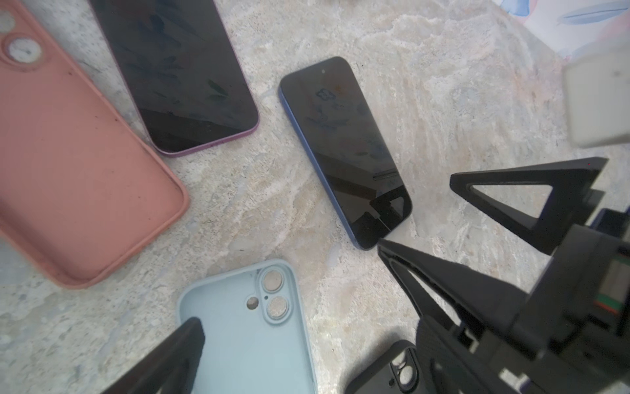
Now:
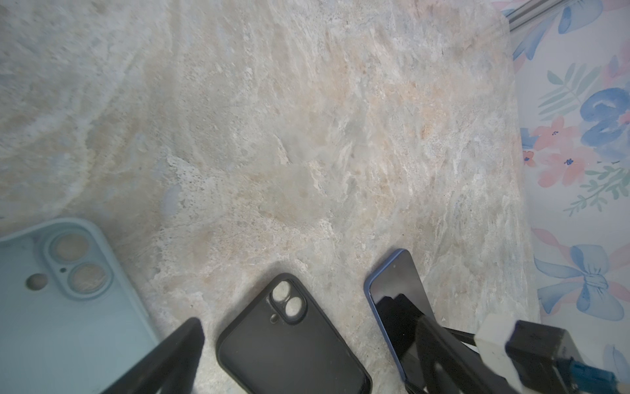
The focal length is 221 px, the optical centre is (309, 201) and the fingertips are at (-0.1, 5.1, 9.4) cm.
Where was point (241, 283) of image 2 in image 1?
[369, 339]
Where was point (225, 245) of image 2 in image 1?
[362, 301]
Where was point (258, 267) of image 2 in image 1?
[383, 328]
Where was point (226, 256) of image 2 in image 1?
[362, 312]
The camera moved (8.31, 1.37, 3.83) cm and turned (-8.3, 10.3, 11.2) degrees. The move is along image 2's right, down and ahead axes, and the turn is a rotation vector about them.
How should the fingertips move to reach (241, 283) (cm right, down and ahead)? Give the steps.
Same point in image 1: (369, 339)
Lens distortion: small
With the camera's turn undone = (369, 339) rotated by (8.3, -10.3, -11.2) degrees = (345, 285)
Disparity in x = 345 - 241 = 104 px
Pixels from centre = 345 - 309 = 36 px
Depth = (focal length * move right - pixels from centre * move ahead) / disparity = (221 * 8.31 - 36 * 3.83) / 104 = (1836.51 - 137.88) / 104 = 1698.63 / 104 = 16.3 cm
Right of the camera ≈ -5.0 cm
Down from the camera ≈ 5.6 cm
From the fingertips = (right, down, depth) - fingertips = (-5.0, 5.6, 16.3) - (-0.1, 5.1, 9.4) = (-4.9, 0.5, 6.9) cm
Between the fingers? no
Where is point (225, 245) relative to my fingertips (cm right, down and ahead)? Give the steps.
Same point in image 1: (362, 301)
Lens distortion: small
With the camera's turn undone = (362, 301) rotated by (8.3, -10.3, -11.2) degrees = (334, 255)
Disparity in x = 334 - 225 = 109 px
Pixels from centre = 334 - 309 = 25 px
Depth = (focal length * move right - pixels from centre * move ahead) / disparity = (221 * 8.31 - 25 * 3.83) / 109 = (1836.51 - 95.75) / 109 = 1740.76 / 109 = 16.0 cm
Right of the camera ≈ -6.1 cm
Down from the camera ≈ 2.9 cm
From the fingertips = (right, down, depth) - fingertips = (-6.1, 2.9, 16.0) - (-0.1, 5.1, 9.4) = (-6.0, -2.2, 6.6) cm
Between the fingers? no
